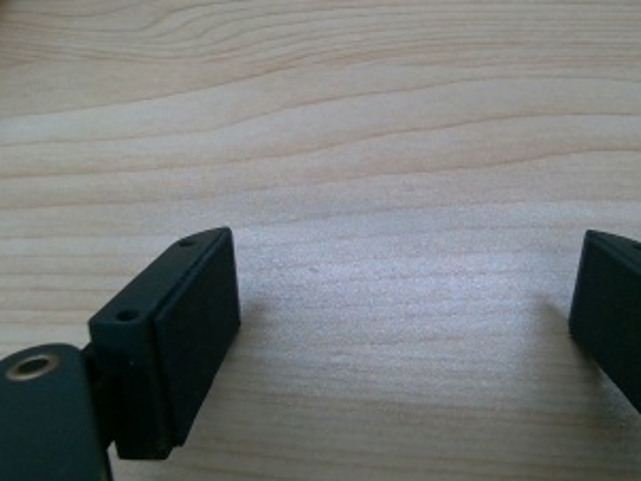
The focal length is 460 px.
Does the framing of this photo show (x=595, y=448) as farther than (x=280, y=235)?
No

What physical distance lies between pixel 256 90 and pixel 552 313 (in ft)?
0.331

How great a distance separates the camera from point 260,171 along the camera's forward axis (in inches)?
4.89

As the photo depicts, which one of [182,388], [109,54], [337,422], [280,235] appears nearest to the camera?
[182,388]

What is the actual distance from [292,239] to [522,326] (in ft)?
0.187

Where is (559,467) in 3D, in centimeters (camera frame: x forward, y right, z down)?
(8.5, 4.6, 4.4)

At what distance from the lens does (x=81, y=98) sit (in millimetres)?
142

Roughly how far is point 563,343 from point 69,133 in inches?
5.46

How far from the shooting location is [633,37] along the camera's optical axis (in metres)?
0.140

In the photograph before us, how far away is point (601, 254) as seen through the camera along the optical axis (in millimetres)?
77

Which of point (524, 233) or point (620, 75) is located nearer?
point (524, 233)

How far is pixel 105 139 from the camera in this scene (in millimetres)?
133

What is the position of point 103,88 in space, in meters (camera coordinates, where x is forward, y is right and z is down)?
(0.143, -0.063, -0.045)

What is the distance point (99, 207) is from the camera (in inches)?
4.83

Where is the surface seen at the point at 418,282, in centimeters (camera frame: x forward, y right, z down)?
(10.6, 2.3, 1.0)

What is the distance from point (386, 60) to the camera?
141 mm

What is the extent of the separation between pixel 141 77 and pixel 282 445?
4.44 inches

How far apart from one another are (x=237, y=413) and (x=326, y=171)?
6.3 centimetres

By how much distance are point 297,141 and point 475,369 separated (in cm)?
7.5

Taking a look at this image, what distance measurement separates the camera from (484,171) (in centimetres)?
11.9

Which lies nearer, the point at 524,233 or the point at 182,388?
the point at 182,388

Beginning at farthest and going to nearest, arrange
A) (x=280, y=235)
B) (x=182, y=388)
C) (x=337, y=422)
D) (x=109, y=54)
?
(x=109, y=54)
(x=280, y=235)
(x=337, y=422)
(x=182, y=388)

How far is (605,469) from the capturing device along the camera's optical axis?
84mm
